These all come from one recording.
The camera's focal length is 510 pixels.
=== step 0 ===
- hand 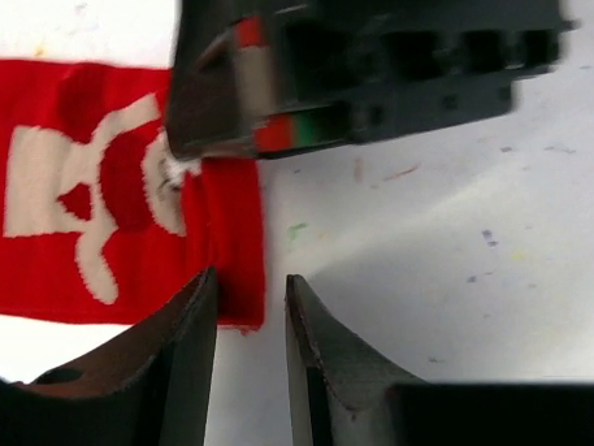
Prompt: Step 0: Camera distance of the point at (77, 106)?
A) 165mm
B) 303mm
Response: A) 165mm

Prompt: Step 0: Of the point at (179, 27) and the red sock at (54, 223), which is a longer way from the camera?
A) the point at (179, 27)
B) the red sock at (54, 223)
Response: B) the red sock at (54, 223)

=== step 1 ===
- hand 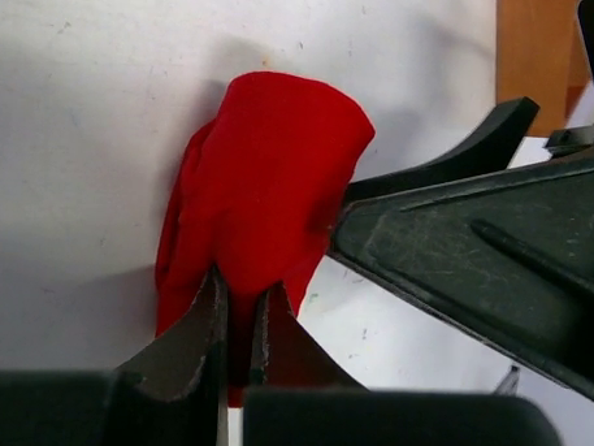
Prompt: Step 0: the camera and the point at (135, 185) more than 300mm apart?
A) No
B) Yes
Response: A) No

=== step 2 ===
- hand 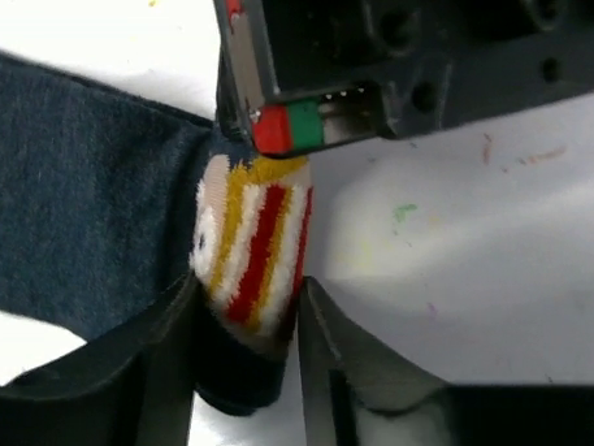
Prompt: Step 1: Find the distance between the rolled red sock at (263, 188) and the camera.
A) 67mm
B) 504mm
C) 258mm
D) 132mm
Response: D) 132mm

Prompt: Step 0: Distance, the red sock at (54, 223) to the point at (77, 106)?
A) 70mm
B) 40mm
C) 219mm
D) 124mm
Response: B) 40mm

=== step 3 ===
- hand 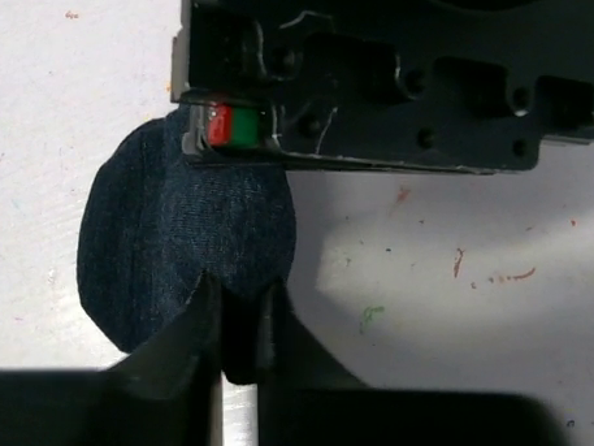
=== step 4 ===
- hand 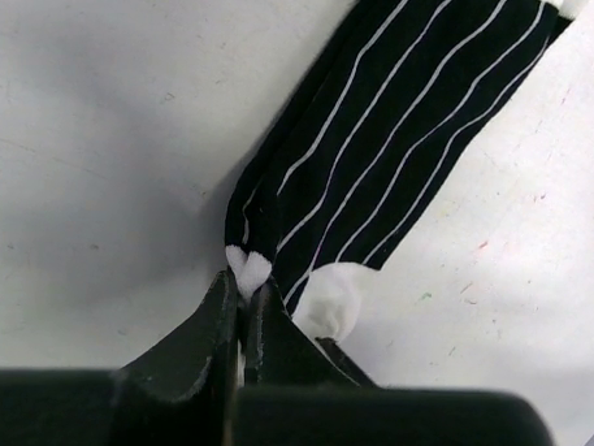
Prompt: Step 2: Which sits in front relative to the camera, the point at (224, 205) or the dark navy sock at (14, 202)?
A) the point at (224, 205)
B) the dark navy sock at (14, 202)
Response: A) the point at (224, 205)

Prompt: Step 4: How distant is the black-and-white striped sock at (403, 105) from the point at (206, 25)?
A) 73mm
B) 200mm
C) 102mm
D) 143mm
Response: A) 73mm

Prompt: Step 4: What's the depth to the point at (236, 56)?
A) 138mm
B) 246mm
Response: A) 138mm

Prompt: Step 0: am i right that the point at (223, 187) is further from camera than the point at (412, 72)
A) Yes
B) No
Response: A) Yes

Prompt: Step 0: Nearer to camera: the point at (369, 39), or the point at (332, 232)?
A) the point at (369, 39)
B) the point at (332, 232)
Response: A) the point at (369, 39)

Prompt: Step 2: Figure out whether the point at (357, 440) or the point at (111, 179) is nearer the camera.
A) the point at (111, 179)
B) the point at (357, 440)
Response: B) the point at (357, 440)

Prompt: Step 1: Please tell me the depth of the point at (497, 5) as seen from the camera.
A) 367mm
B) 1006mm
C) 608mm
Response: A) 367mm

